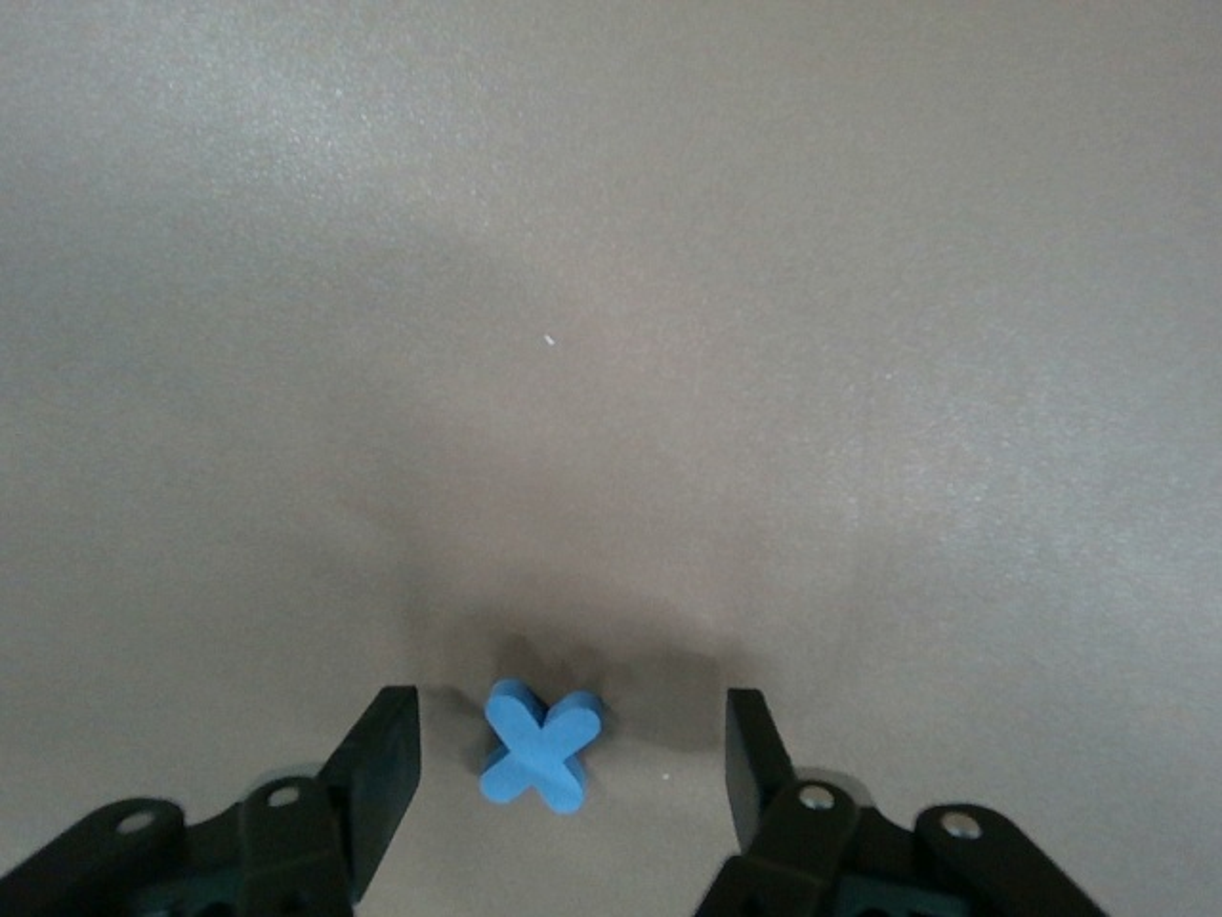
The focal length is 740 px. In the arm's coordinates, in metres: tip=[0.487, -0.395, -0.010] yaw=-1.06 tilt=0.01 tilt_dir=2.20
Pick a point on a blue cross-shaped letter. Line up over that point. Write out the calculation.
Blue cross-shaped letter: pixel (541, 736)
Where the gripper would land: (570, 746)
Error right in the image ≈ -0.005 m
Error up in the image ≈ 0.007 m
Image right, in the arm's axes = (cos(yaw), sin(yaw)) = (cos(-1.06), sin(-1.06)) = (0.489, -0.872)
Image up, in the arm's axes = (-sin(yaw), cos(yaw)) = (0.872, 0.489)
Move = error right × image right + error up × image up = -0.005 × (0.489, -0.872) + 0.007 × (0.872, 0.489) = (0.004, 0.008) m
New position = tip + move = (0.487, -0.395) + (0.004, 0.008) = (0.491, -0.387) m
Length of the move = √(0.004² + 0.008²) = 0.009 m
Lined up before moving (within 0.02 m)? 0.009 < 0.02, so yes
